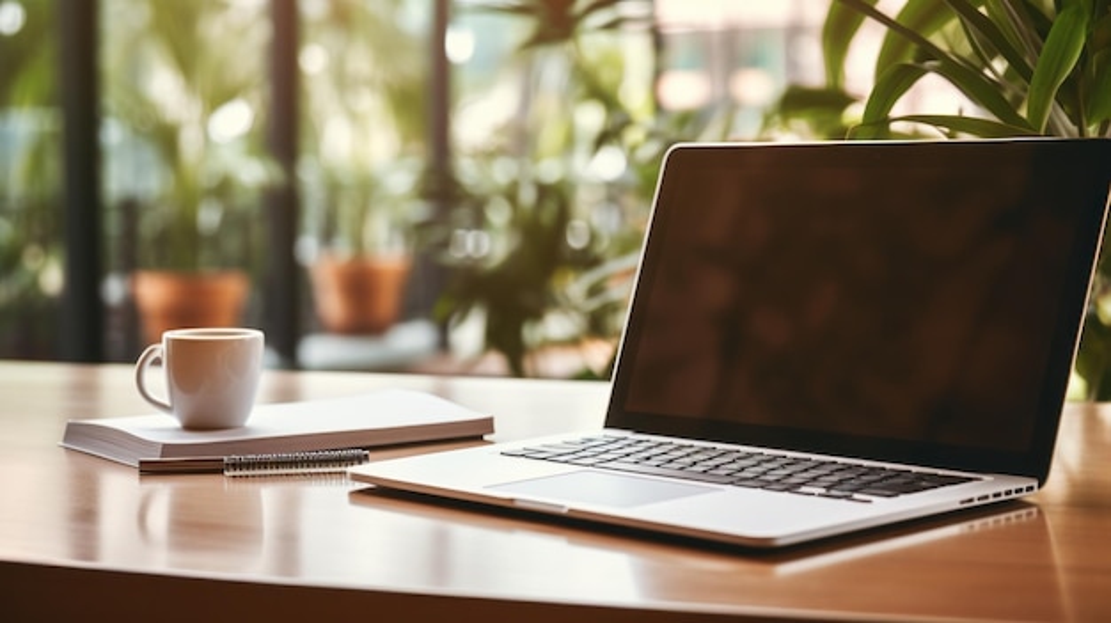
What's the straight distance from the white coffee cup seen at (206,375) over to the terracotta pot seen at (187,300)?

Around 3.15 m, point to point.

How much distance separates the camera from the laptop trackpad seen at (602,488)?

Roughly 1.33 m from the viewpoint.

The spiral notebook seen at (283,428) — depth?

1.54 m, roughly.

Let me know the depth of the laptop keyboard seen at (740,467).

I'd estimate 1.39 m.

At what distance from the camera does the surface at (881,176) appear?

The depth is 1.49 m.

